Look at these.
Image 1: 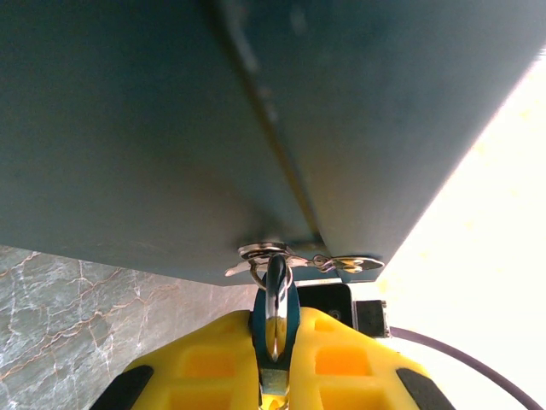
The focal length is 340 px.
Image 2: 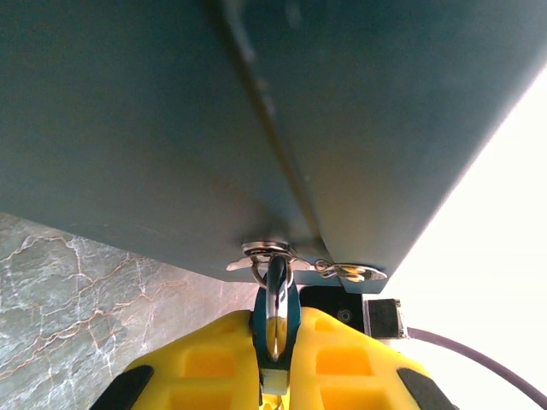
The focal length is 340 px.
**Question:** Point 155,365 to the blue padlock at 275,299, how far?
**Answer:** 2.7 centimetres

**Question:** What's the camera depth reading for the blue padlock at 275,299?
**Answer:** 7.2 centimetres

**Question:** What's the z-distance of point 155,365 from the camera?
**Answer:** 6.4 centimetres

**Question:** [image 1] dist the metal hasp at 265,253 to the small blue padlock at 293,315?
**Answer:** 1.6 centimetres

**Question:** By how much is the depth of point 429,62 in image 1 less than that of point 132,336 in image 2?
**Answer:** 11.9 centimetres

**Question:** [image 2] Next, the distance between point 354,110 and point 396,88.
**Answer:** 0.5 centimetres

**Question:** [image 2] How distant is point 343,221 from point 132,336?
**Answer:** 12.8 centimetres

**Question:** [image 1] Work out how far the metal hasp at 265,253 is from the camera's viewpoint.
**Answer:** 8.3 centimetres

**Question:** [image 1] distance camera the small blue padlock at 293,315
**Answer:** 7.5 centimetres

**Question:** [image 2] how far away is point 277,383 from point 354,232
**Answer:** 3.7 centimetres

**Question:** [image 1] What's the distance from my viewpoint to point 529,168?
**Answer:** 58.5 centimetres

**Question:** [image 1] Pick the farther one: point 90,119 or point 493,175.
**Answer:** point 493,175

